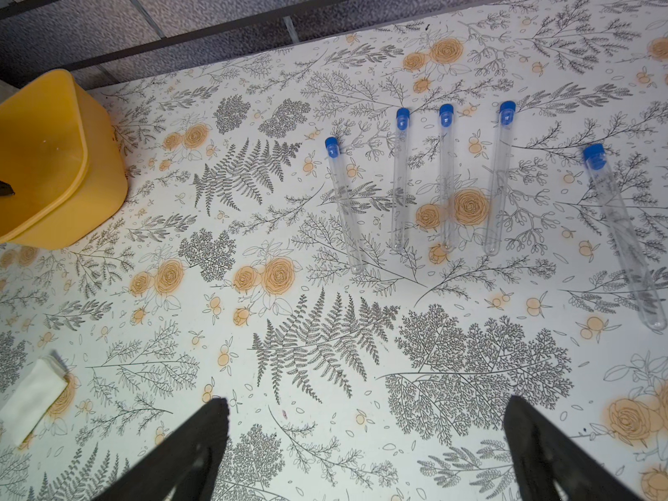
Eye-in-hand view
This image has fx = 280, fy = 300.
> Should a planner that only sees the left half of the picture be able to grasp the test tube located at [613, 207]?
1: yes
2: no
2
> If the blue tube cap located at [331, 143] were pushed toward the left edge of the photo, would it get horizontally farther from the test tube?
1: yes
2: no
1
